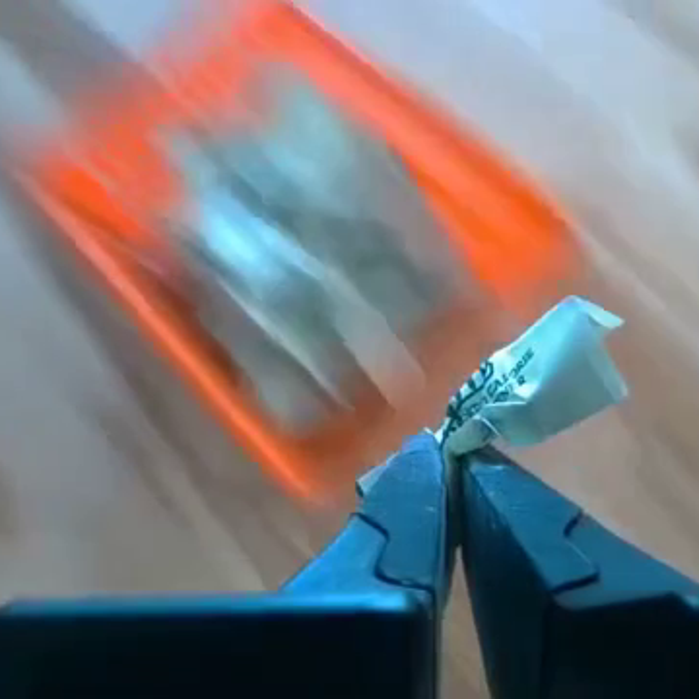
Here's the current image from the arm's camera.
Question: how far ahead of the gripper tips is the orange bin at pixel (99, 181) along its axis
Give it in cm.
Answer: 17.4 cm

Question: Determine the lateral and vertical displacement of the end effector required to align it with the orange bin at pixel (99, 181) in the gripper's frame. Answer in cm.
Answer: 13.5 cm to the left and 3.1 cm up

